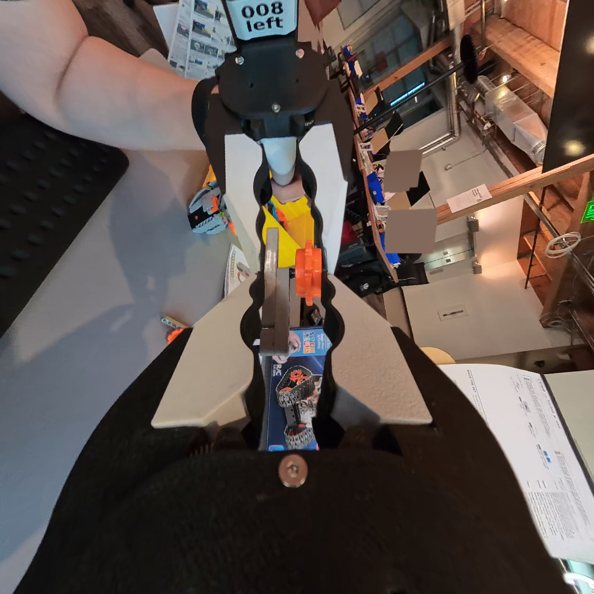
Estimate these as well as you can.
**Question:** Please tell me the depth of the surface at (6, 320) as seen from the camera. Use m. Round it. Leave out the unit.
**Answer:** 0.2

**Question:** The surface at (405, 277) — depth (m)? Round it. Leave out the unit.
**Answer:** 3.1

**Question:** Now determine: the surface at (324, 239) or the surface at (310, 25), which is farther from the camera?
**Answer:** surface at (310, 25)

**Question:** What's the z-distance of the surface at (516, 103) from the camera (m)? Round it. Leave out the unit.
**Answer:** 3.8

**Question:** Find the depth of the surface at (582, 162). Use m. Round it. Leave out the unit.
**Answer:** 2.6

